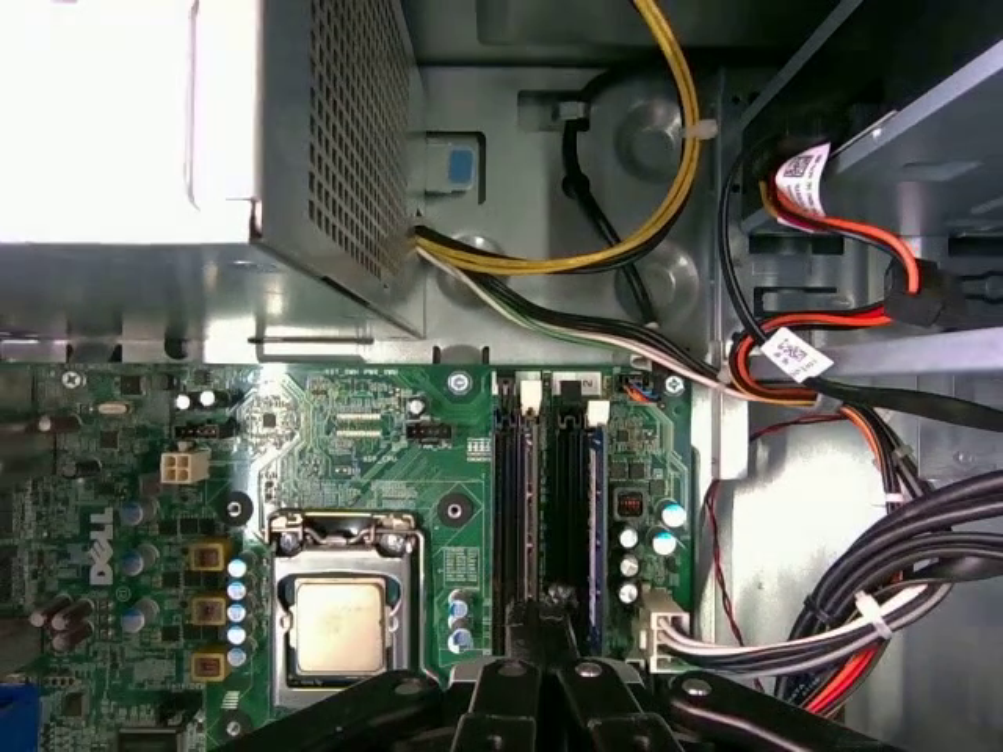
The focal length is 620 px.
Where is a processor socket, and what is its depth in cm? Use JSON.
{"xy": [347, 571], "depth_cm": 20.5}
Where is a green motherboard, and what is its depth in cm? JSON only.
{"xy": [235, 541], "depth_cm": 20.9}
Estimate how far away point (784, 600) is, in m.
0.225
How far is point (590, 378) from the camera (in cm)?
20.7
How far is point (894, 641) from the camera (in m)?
0.229
